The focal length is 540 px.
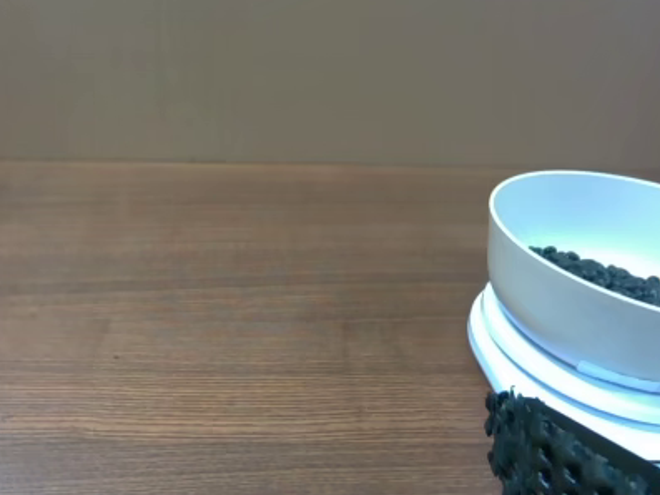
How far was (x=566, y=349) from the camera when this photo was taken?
301 millimetres

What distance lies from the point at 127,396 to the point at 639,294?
0.31 metres

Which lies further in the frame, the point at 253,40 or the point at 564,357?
the point at 253,40

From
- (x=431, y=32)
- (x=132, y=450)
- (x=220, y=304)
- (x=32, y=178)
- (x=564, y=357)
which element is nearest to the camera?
(x=132, y=450)

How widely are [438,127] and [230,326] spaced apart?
37.7 cm

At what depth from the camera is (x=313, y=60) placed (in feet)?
1.87

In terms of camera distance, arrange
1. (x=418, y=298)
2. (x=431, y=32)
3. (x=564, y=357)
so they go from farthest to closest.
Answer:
(x=431, y=32)
(x=418, y=298)
(x=564, y=357)

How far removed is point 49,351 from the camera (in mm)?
325

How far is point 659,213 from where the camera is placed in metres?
0.39

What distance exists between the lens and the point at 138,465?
26.8 centimetres

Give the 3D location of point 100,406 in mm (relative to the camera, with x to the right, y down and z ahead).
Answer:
(-131, 91, 295)

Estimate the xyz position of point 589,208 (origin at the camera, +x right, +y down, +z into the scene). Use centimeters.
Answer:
(17.7, -2.8, 39.9)

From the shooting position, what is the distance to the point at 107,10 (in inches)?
19.93

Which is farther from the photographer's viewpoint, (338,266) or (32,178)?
(32,178)

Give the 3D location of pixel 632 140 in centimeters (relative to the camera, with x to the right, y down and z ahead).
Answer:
(35.2, -12.7, 68.3)

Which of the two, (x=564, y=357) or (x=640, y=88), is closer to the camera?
(x=564, y=357)

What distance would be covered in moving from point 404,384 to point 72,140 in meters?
0.45

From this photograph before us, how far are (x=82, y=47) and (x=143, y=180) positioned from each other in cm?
15.0

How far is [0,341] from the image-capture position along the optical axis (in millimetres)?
326

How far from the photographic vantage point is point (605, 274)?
1.212 feet

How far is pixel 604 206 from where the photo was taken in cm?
39.8

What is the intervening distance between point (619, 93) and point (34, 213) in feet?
2.10

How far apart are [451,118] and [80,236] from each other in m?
0.42
